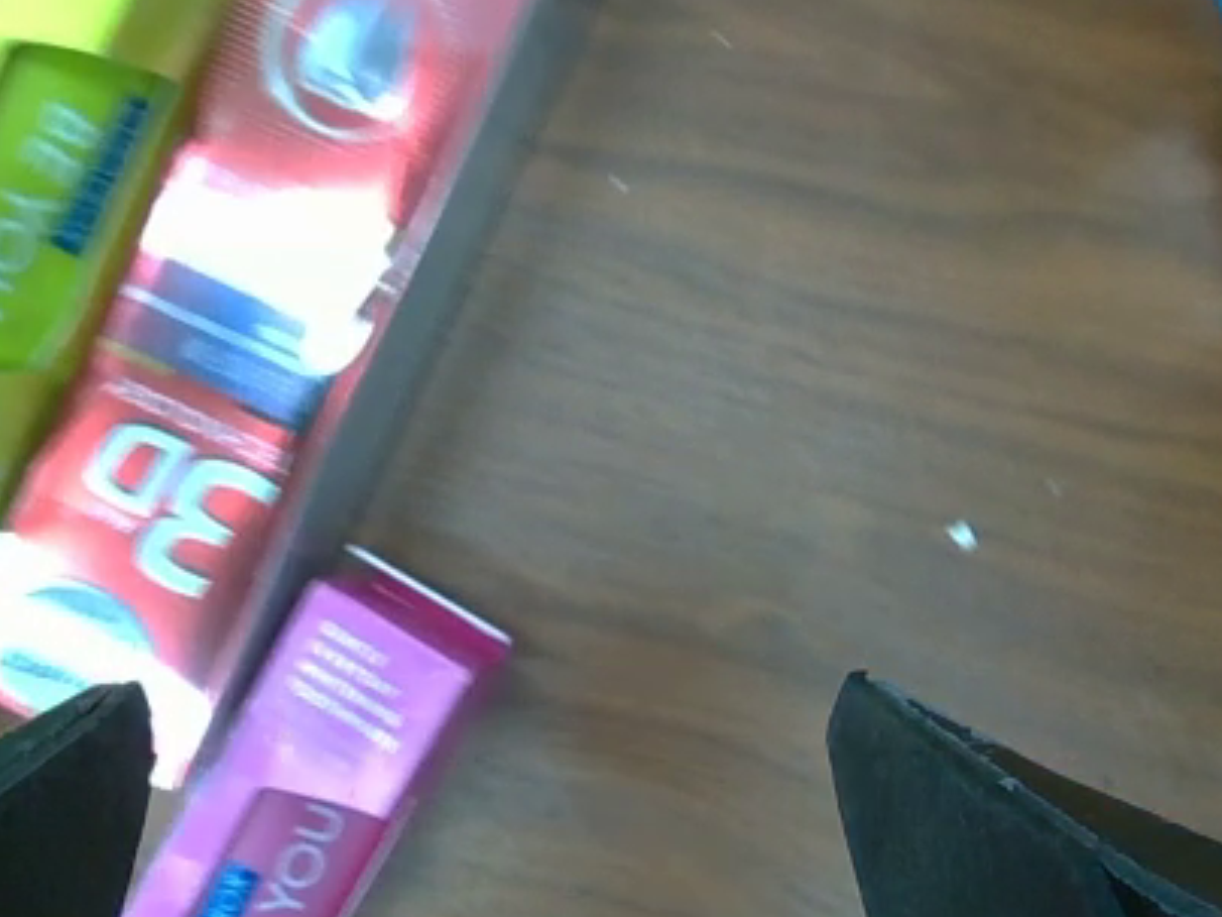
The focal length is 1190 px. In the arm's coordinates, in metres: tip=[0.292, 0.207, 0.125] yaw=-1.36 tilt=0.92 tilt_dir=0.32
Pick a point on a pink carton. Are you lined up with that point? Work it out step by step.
Pink carton: pixel (264, 870)
Where the gripper would land, going straight down: (566, 661)
Gap right in the image: about -0.059 m
Gap up in the image: about -0.043 m
Image right, in the arm's axes = (cos(yaw), sin(yaw)) = (cos(-1.36), sin(-1.36)) = (0.209, -0.978)
Image up, in the arm's axes = (-sin(yaw), cos(yaw)) = (0.978, 0.209)
Move = gap right * image right + gap up * image up = -0.059 * (0.209, -0.978) + (-0.043) * (0.978, 0.209) = (-0.054, 0.049) m
Target = tip + move = (0.292, 0.207) + (-0.054, 0.049) = (0.238, 0.256) m
Length of the move = sqrt((-0.054)^2 + 0.049^2) = 0.073 m
Lined up (within 0.02 m)? 0.073 >= 0.02, so no
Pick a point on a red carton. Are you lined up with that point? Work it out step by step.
Red carton: pixel (409, 13)
Where the gripper would land, going straight down: (566, 661)
Gap right in the image: about -0.026 m
Gap up in the image: about 0.123 m
Image right, in the arm's axes = (cos(yaw), sin(yaw)) = (cos(-1.36), sin(-1.36)) = (0.209, -0.978)
Image up, in the arm's axes = (-sin(yaw), cos(yaw)) = (0.978, 0.209)
Move = gap right * image right + gap up * image up = -0.026 * (0.209, -0.978) + 0.123 * (0.978, 0.209) = (0.115, 0.051) m
Target = tip + move = (0.292, 0.207) + (0.115, 0.051) = (0.407, 0.258) m
Length of the move = sqrt(0.115^2 + 0.051^2) = 0.126 m
Lined up (within 0.02 m)? 0.126 >= 0.02, so no
